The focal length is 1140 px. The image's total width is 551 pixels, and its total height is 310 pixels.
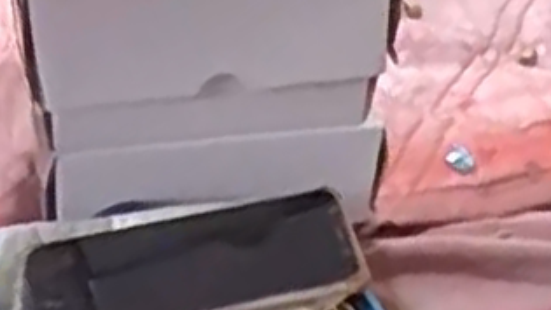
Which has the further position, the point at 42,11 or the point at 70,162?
the point at 70,162

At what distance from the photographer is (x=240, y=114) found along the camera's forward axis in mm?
577

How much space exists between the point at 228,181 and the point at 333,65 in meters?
0.079

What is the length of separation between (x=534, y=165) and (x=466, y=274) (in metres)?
0.112

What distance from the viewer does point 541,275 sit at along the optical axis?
68.6cm

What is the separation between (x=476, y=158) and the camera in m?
0.763

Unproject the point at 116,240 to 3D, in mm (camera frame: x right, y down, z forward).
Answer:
(-78, 42, 568)

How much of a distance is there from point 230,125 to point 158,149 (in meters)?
0.038

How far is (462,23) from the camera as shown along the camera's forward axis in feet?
2.915

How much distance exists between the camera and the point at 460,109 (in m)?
0.801

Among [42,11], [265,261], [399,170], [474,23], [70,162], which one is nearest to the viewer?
[42,11]

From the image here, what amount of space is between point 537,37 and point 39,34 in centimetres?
48.2

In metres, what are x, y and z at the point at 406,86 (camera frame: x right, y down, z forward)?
(0.095, -0.049, 0.816)

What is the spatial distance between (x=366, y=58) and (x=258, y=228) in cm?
10.8

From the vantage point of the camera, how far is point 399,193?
2.392ft

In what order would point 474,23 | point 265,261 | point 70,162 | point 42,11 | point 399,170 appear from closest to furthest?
1. point 42,11
2. point 70,162
3. point 265,261
4. point 399,170
5. point 474,23

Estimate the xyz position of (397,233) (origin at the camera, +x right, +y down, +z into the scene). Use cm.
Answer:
(7.5, 4.9, 69.9)

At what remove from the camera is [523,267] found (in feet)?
2.264

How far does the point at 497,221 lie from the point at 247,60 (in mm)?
242

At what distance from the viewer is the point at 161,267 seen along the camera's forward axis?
608 mm

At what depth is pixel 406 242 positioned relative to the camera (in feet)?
2.269

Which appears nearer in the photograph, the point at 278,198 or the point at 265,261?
the point at 278,198

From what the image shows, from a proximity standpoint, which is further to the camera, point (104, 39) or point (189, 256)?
point (189, 256)
